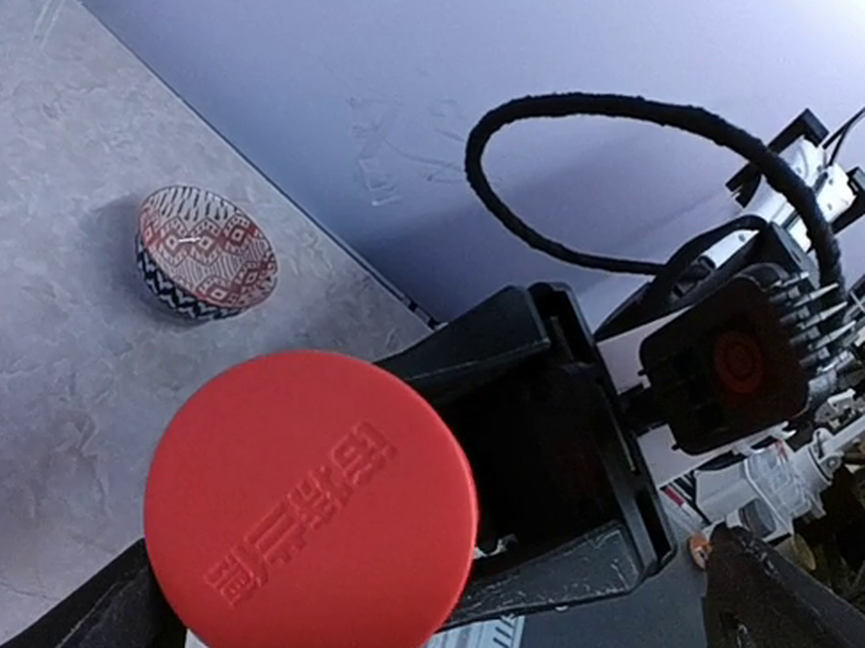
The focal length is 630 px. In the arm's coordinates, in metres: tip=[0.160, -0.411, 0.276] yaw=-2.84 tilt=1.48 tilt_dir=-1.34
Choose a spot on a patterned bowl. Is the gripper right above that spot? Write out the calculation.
Patterned bowl: pixel (205, 256)
Going straight down, the gripper lands: below the picture
Gap right in the picture: about -0.042 m
Gap up in the picture: about 0.363 m
Picture right, in the arm's axes = (cos(yaw), sin(yaw)) = (cos(-2.84), sin(-2.84)) = (-0.955, -0.297)
Picture up, in the arm's axes = (-sin(yaw), cos(yaw)) = (0.297, -0.955)
Move = gap right * picture right + gap up * picture up = -0.042 * (-0.955, -0.297) + 0.363 * (0.297, -0.955) = (0.148, -0.334) m
Target = tip + move = (0.160, -0.411) + (0.148, -0.334) = (0.308, -0.745) m
Distance to move = sqrt(0.148^2 + (-0.334)^2) = 0.365 m
Lined up (within 0.02 m)? 0.365 >= 0.02, so no
